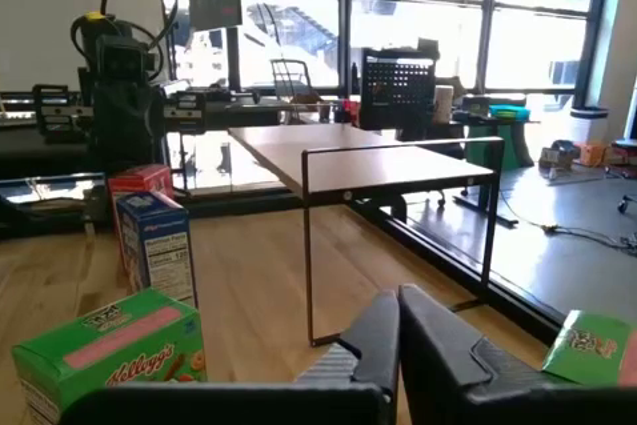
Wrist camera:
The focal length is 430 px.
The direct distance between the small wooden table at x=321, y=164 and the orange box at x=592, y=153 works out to 5062mm.
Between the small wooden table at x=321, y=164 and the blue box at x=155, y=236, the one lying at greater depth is the small wooden table.
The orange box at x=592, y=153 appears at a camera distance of 4734mm.
